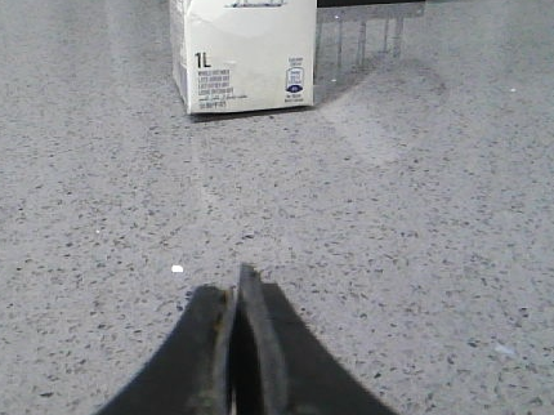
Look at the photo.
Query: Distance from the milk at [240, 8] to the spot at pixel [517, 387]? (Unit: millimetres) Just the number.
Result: 224
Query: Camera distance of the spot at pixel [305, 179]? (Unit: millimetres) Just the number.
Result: 297
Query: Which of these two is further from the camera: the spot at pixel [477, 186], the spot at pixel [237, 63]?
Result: spot at pixel [237, 63]
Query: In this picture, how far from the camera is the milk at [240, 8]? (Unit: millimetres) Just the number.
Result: 326
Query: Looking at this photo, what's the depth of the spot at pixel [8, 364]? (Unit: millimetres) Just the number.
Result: 196
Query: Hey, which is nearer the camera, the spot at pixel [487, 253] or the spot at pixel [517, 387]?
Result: spot at pixel [517, 387]
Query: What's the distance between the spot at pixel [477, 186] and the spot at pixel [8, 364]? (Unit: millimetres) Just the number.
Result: 206
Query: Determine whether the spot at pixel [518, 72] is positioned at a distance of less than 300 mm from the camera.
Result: no
